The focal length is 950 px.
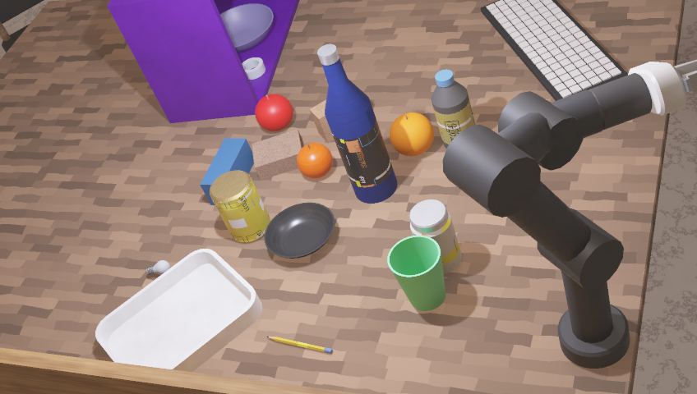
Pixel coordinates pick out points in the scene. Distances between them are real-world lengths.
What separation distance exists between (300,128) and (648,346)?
112.8cm

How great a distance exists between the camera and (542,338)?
1.342 meters

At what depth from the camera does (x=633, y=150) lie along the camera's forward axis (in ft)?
5.073

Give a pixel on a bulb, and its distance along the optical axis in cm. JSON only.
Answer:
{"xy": [159, 268], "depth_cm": 162.6}

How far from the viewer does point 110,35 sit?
2268mm

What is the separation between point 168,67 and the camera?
1.840m

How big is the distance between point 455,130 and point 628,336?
49.5 centimetres

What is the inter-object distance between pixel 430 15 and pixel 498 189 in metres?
1.057

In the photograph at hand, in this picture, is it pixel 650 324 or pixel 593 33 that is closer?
pixel 593 33

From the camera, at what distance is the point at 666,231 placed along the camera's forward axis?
8.579 feet

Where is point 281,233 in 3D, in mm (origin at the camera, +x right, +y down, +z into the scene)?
(-114, 62, 1623)

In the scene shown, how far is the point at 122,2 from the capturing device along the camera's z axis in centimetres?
175.0

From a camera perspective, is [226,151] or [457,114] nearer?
[457,114]

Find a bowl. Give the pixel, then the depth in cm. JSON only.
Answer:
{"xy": [299, 230], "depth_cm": 162.3}

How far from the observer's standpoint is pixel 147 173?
1.855m

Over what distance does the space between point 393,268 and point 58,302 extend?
0.636 meters

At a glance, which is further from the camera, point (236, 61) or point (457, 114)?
point (236, 61)

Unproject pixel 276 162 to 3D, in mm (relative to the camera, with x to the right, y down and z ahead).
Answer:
(-130, -63, 1725)

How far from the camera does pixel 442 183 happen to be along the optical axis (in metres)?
1.613
